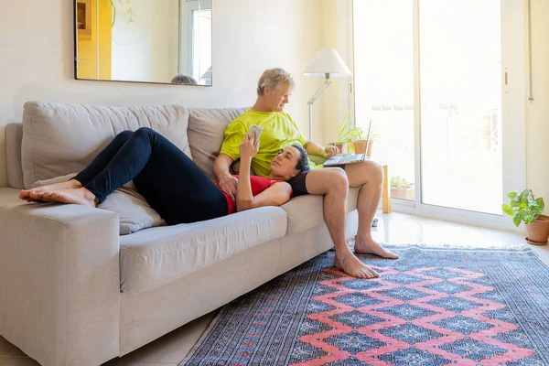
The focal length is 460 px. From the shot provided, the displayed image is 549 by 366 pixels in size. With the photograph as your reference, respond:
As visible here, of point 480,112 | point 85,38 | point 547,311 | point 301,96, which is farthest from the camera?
point 301,96

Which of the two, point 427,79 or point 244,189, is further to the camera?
point 427,79

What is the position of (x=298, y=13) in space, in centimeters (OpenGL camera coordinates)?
(22, 156, -426)

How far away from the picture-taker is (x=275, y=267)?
222 centimetres

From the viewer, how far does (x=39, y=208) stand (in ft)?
4.87

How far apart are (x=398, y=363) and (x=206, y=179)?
104 cm

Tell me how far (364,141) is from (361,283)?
1.79m

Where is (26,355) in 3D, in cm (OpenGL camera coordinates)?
(-87, -60, -162)

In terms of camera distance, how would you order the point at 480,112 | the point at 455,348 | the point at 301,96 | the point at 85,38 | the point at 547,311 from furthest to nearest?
1. the point at 301,96
2. the point at 480,112
3. the point at 85,38
4. the point at 547,311
5. the point at 455,348

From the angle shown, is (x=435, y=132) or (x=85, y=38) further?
(x=435, y=132)

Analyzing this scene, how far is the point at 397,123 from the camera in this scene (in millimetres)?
4293

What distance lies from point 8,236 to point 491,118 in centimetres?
331

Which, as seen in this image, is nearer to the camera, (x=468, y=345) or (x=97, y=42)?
(x=468, y=345)

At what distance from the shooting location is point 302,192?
2459 mm

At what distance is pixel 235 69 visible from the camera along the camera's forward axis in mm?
3469

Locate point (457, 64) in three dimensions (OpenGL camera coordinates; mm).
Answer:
(1496, 971, -3789)

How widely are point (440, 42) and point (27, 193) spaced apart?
11.4 feet

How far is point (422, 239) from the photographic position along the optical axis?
10.5 feet

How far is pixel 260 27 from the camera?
3729 millimetres

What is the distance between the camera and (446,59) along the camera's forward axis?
12.7ft

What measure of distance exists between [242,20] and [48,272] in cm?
266

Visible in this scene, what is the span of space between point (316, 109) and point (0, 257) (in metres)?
3.48

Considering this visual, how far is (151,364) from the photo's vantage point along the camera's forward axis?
1.57 meters
